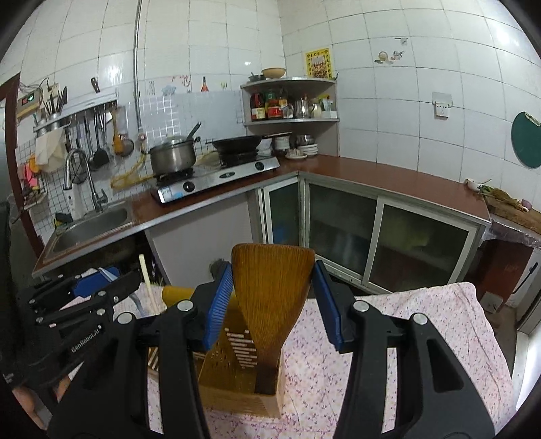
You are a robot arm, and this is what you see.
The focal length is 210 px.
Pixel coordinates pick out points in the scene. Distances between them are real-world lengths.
The distance of point <417, 109> from point <288, 191> is about 104.5 centimeters.
Point <180, 225> has a depth from the camera of 90.8 centimeters.
Between point <248, 128> and point <417, 109>, the one more in the foreground is point <417, 109>.
The distance between the lens and point <288, 191> is 125.0 centimeters.
Looking through the camera, point <119, 179> is about 100.7 centimeters away.
The distance from the camera to point <239, 145> is 115.3 centimeters.
